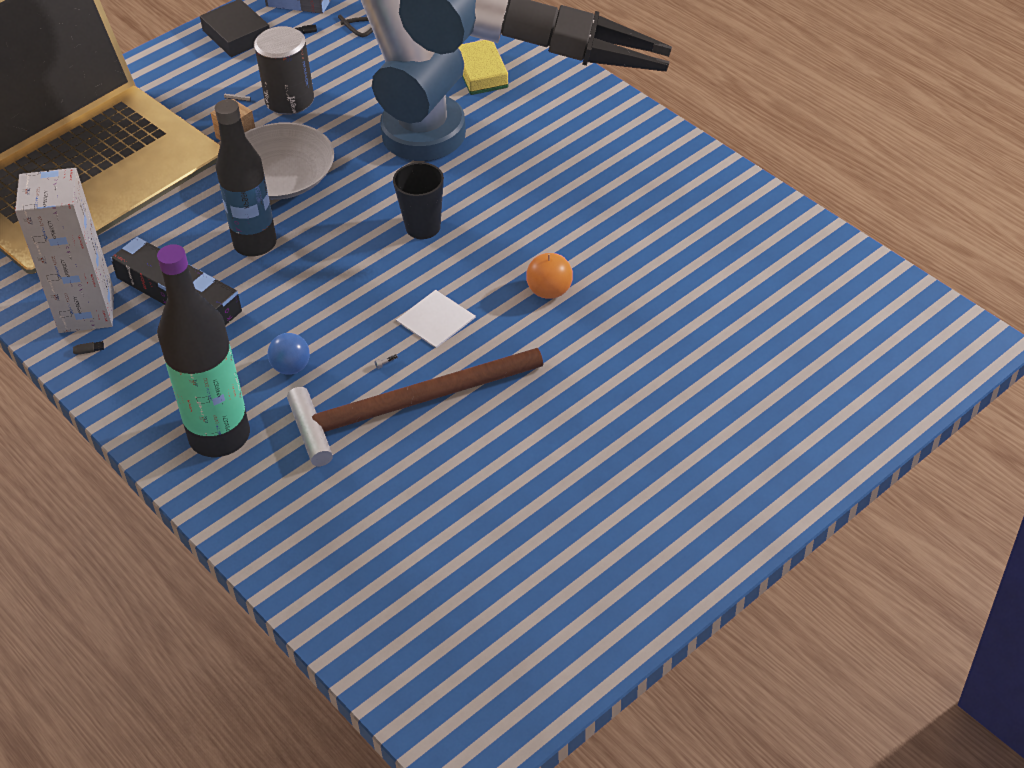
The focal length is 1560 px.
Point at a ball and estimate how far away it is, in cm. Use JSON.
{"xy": [288, 353], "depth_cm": 193.5}
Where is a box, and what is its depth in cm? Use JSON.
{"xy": [65, 249], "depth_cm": 193.1}
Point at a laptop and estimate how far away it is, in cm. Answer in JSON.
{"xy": [83, 118], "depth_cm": 231.3}
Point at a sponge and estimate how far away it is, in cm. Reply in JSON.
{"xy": [483, 67], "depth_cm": 233.8}
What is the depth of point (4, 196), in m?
2.200
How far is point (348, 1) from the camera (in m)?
2.512
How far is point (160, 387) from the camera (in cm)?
196.5
